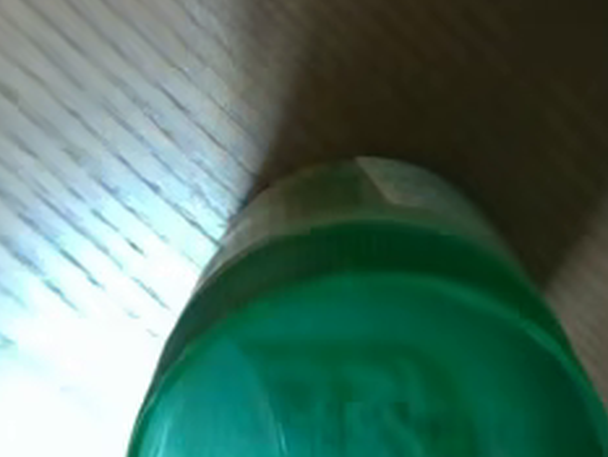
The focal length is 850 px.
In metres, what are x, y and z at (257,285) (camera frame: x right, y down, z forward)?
(-0.006, 0.007, 0.108)

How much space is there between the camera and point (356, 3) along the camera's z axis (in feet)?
0.57

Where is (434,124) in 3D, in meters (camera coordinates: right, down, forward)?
(0.028, -0.022, 0.180)

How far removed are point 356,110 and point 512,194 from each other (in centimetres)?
3.9

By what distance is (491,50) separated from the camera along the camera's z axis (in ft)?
0.58

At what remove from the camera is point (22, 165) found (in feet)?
0.61

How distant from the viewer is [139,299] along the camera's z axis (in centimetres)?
19.2

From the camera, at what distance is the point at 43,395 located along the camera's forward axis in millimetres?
199

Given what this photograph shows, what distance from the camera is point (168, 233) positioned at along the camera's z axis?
0.618 ft

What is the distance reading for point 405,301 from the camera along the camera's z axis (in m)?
0.10

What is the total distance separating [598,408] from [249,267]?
4.8 cm

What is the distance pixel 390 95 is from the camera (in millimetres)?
179

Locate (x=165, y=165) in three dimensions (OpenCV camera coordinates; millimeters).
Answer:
(-29, -14, 185)

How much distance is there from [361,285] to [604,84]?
0.327ft

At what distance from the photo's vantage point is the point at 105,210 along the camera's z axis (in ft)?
0.61

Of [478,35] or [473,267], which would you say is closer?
[473,267]

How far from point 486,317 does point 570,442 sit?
21 mm

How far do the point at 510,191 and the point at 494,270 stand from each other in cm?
7.8

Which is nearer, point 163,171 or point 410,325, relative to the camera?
point 410,325

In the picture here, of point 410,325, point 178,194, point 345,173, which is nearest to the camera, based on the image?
point 410,325

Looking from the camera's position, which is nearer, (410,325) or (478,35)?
(410,325)

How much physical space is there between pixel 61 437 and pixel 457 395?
0.407 feet

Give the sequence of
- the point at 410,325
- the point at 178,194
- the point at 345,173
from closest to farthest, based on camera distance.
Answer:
the point at 410,325, the point at 345,173, the point at 178,194
